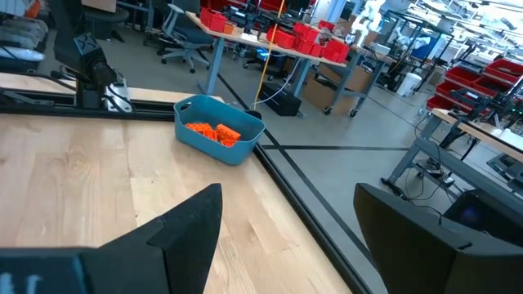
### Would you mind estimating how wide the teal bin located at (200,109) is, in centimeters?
20.4

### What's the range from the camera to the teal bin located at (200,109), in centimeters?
69.1

